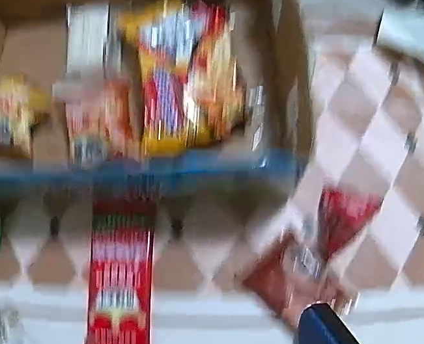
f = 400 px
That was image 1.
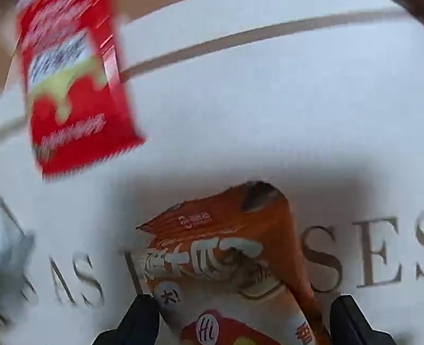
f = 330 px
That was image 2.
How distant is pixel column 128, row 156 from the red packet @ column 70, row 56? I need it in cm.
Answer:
5.9
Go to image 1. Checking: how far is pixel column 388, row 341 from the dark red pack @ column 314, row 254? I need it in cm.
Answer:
12.2
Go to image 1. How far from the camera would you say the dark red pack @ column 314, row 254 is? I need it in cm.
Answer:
38.8
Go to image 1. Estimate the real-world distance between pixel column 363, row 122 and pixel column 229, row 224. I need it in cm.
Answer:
19.4
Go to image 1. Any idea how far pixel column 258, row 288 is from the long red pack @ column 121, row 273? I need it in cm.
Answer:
13.8
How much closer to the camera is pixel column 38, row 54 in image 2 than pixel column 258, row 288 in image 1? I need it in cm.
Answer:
23.0
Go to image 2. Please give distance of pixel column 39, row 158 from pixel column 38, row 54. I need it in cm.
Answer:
5.6
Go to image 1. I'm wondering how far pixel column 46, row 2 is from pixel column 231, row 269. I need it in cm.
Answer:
39.9
